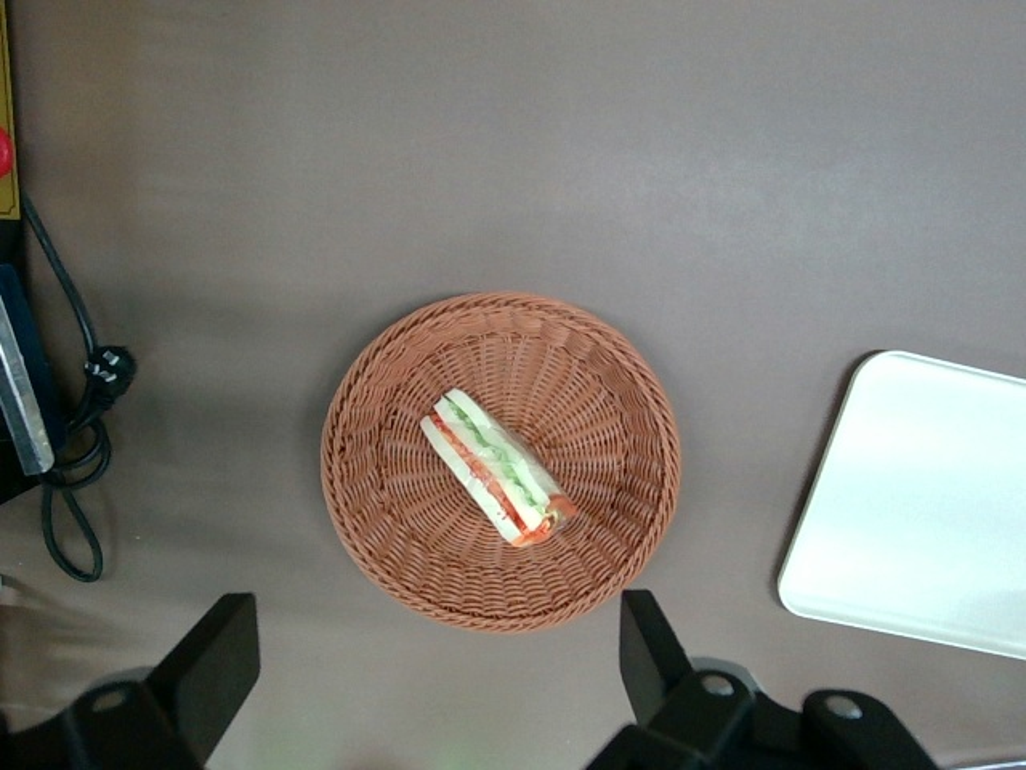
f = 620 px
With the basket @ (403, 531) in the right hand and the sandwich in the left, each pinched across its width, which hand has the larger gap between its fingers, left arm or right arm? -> right arm
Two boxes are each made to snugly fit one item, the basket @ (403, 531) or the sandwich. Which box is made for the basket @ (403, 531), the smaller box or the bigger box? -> the bigger box
